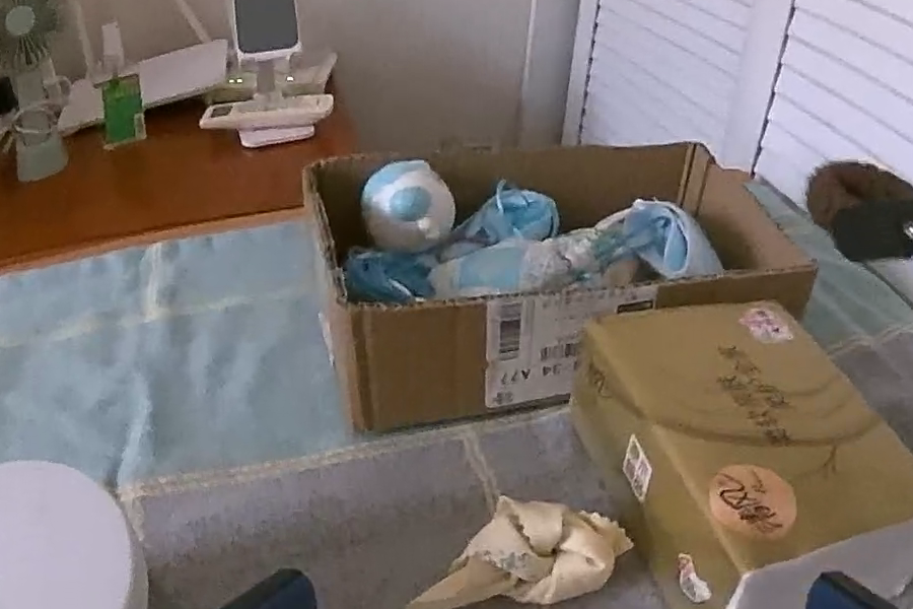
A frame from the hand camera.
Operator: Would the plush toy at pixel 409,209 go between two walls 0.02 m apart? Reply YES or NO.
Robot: NO.
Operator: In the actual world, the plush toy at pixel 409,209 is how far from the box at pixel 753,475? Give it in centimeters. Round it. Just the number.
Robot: 21
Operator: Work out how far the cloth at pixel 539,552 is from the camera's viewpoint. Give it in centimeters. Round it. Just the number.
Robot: 25
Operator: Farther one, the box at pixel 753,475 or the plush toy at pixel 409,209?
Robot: plush toy
